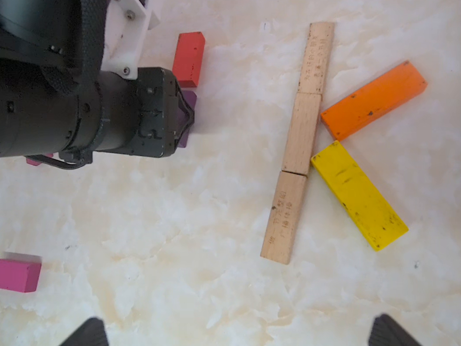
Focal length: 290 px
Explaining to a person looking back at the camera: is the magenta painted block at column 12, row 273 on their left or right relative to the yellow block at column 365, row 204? right
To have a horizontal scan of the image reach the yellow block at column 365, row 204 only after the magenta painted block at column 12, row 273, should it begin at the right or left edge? left
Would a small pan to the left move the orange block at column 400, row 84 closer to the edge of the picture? yes
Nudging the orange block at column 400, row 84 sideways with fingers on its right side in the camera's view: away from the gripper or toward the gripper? toward the gripper
